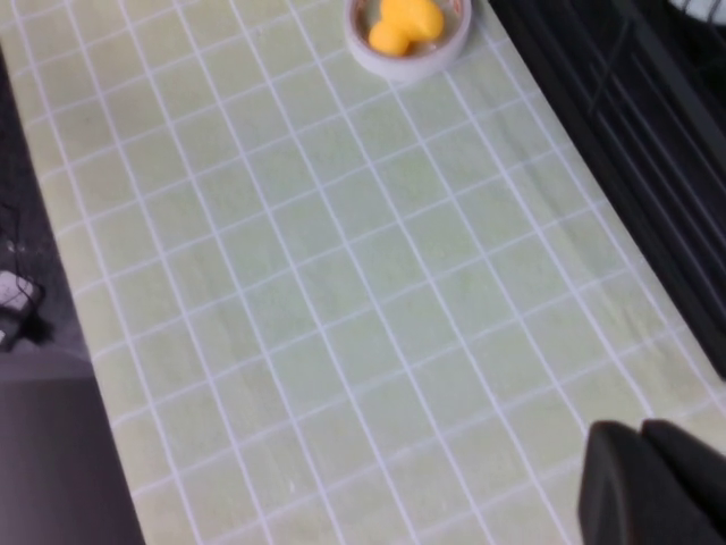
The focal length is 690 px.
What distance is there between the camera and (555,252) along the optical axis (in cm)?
45.4

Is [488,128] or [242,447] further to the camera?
[488,128]

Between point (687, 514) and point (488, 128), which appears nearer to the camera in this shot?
point (687, 514)

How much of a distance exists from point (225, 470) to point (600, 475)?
352 mm

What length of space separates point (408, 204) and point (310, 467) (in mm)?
186

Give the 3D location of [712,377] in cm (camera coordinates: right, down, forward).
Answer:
(21.4, 5.5, 42.3)

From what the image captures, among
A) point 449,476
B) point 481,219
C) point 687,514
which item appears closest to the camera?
point 687,514

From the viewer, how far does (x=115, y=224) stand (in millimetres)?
485

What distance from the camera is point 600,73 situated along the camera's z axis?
0.452 meters

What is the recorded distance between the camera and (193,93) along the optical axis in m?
0.513

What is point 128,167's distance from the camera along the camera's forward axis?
1.633ft

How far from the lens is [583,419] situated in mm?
421

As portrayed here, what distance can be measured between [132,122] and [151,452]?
24.0 centimetres

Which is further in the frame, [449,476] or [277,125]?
[277,125]

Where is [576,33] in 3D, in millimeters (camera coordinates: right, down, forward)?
(145, -171, 467)

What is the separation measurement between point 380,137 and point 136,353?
0.223 m

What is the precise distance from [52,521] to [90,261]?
1.455 feet

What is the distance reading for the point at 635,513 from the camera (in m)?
0.088

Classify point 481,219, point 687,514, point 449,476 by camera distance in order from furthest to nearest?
point 481,219, point 449,476, point 687,514

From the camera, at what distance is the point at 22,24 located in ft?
1.786

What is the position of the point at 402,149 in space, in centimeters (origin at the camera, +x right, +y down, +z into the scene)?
(2.9, -9.7, 48.6)

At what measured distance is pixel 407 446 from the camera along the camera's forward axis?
424 millimetres

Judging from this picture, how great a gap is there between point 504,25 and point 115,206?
310 mm
